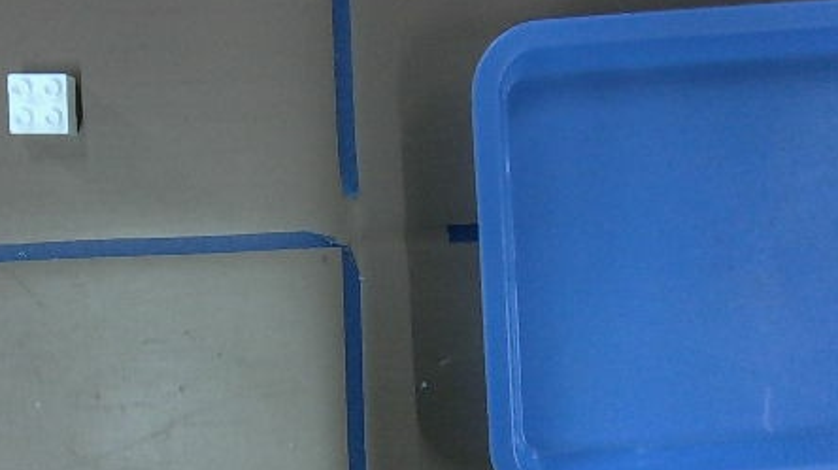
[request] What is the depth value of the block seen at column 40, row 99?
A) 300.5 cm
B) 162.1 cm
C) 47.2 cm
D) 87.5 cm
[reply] C)
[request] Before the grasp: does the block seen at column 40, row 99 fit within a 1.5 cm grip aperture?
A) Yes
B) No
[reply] B)
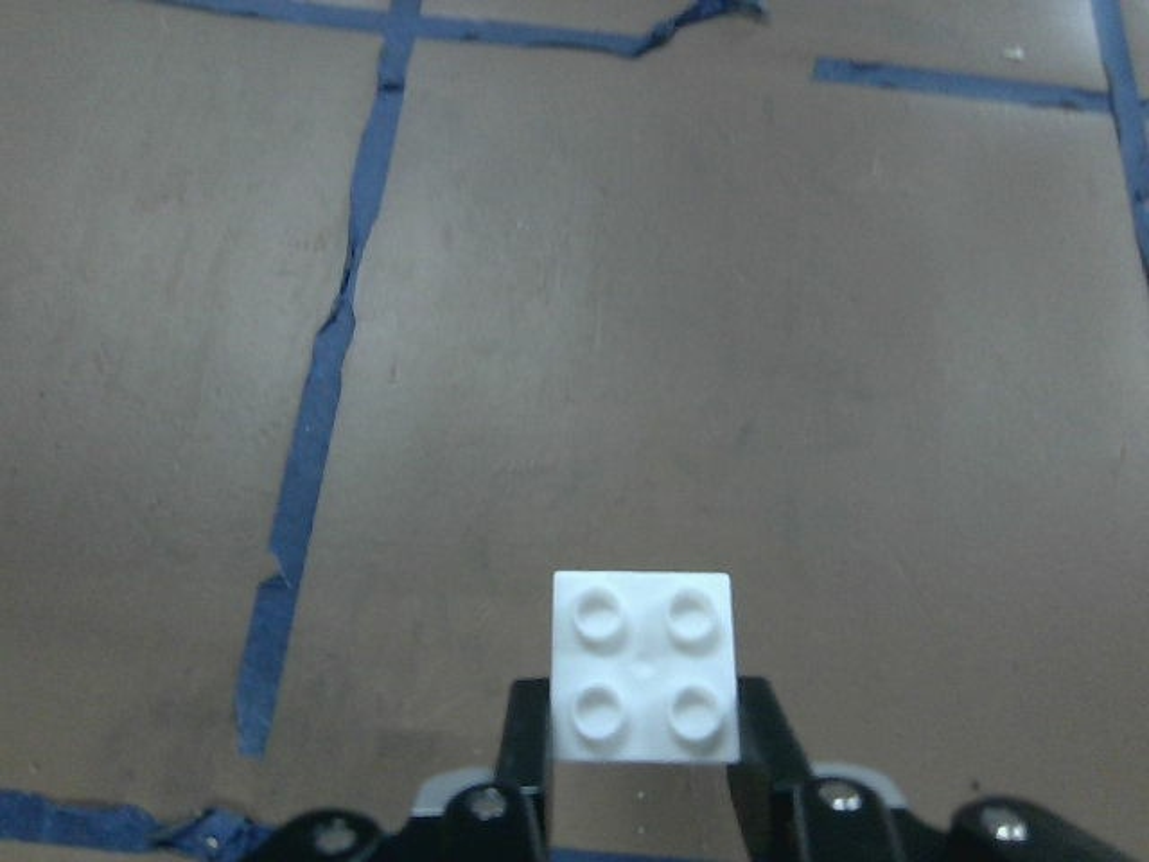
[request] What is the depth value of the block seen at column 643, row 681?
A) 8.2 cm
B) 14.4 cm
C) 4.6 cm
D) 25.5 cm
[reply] B)
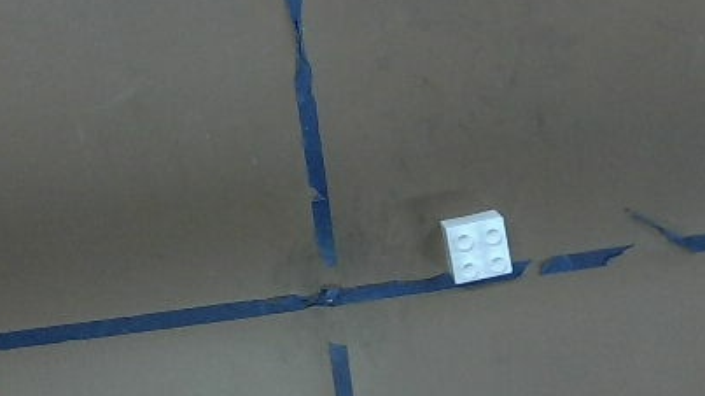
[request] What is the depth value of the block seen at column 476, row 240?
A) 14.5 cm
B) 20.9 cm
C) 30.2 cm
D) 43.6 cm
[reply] D)
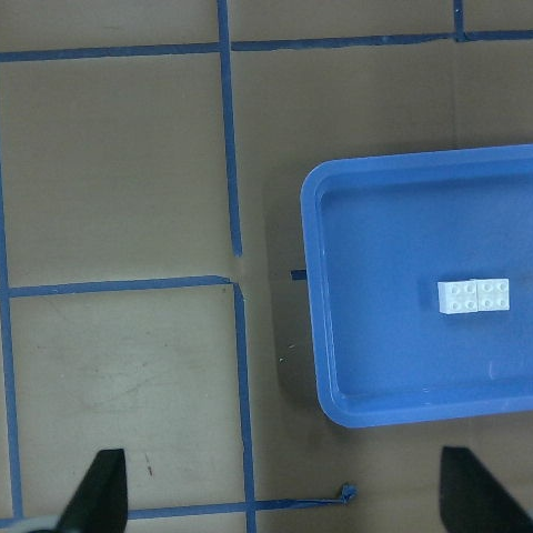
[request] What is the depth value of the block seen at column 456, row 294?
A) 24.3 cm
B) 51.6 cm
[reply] B)
